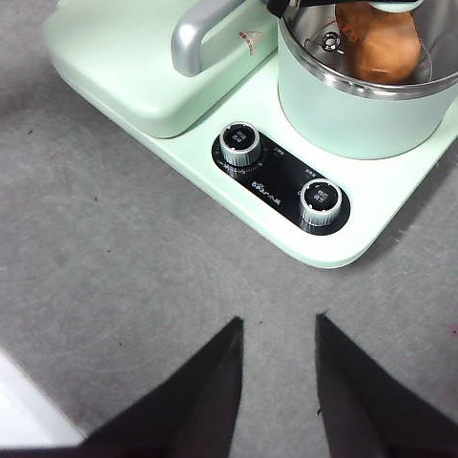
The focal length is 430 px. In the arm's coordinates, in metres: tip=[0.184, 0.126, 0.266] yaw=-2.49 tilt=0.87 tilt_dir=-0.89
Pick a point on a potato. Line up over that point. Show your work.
Potato: pixel (376, 45)
Spot straight below the gripper: (287, 413)
Error right in the image ~ 0.068 m
Error up in the image ~ 0.240 m
Image right, in the arm's axes = (cos(yaw), sin(yaw)) = (cos(-2.49), sin(-2.49)) = (-0.795, -0.606)
Image up, in the arm's axes = (-sin(yaw), cos(yaw)) = (0.606, -0.795)
Move = error right * image right + error up * image up = 0.068 * (-0.795, -0.606) + 0.240 * (0.606, -0.795) = (0.091, -0.232) m
Goal = tip + move = (0.184, 0.126) + (0.091, -0.232) = (0.275, -0.106) m
Distance to move = sqrt(0.091**2 + (-0.232)**2) = 0.249 m
Lined up before the move (within 0.02 m)? 0.249 >= 0.02, so no
